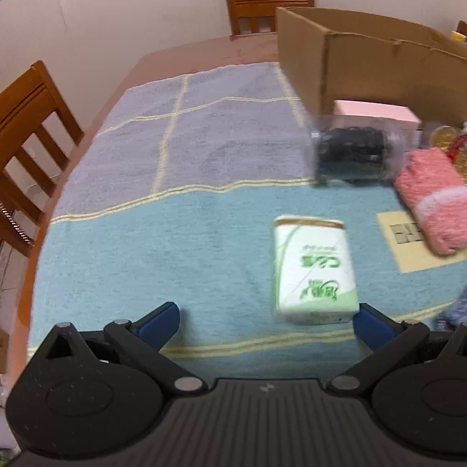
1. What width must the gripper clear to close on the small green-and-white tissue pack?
4.4 cm
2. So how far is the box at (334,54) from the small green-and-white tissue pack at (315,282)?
19.1 cm
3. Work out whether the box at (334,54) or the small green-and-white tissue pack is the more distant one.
the box
